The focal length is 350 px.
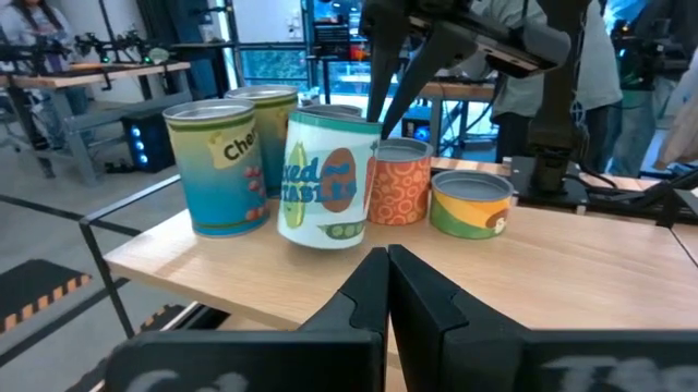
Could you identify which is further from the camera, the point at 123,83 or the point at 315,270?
the point at 123,83

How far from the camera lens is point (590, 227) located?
0.294m

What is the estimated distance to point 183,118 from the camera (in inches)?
9.82

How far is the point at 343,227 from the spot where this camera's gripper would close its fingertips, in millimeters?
124

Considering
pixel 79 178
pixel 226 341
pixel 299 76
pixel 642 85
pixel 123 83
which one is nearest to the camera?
pixel 226 341

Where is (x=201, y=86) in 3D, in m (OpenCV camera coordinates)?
(-1.597, -1.196, 3.712)

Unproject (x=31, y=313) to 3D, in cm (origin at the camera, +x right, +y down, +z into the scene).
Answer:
(-140.7, 49.8, 153.1)

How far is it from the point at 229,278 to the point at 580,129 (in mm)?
583

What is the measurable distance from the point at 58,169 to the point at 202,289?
3.766m

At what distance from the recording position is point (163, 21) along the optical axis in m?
3.504

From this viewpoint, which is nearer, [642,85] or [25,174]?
[642,85]

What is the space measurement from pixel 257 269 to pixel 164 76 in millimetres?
3719

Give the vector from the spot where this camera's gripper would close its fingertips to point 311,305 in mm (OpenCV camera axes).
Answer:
(-35, 46, 109)

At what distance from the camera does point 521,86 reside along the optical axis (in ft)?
4.737

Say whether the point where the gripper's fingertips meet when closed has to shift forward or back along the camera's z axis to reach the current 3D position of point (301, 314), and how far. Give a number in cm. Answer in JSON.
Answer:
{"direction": "forward", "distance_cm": 10.2}

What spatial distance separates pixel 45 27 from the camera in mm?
3048

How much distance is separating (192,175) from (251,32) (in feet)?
15.394

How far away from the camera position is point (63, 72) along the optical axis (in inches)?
105.99

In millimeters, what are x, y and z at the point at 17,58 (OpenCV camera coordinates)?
(-2560, -1083, 2684)

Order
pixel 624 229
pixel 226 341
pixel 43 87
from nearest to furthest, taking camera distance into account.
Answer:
pixel 226 341 < pixel 624 229 < pixel 43 87

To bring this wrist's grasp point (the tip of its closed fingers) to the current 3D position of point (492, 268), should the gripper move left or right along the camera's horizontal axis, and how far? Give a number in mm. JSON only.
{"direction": "right", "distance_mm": 88}

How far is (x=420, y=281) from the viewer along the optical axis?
0.259 feet

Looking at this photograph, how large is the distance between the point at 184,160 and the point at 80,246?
7.383 ft

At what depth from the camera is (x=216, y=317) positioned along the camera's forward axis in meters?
0.400

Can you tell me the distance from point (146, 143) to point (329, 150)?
3099mm

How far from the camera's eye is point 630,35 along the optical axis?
164.9 centimetres

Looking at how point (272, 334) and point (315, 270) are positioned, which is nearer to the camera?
point (272, 334)
